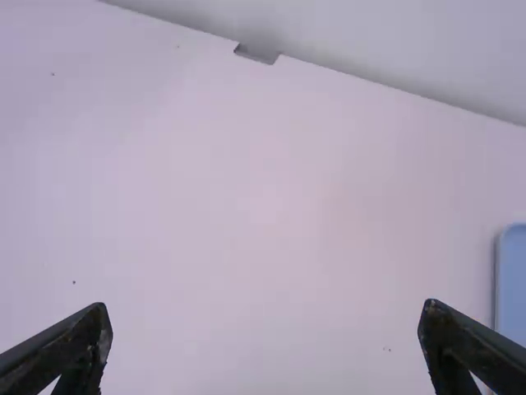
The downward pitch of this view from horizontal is 58 degrees.
